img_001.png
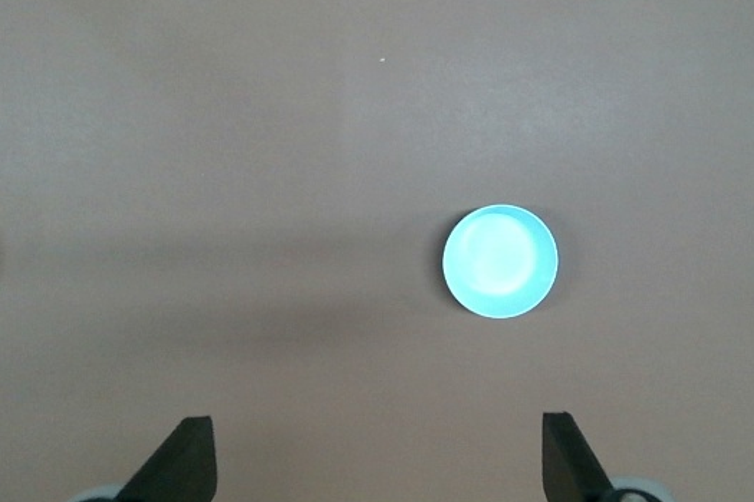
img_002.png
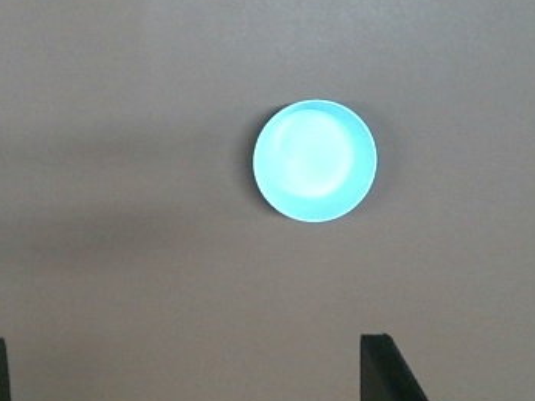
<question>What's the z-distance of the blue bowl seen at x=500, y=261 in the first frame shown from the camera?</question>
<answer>61.2 cm</answer>
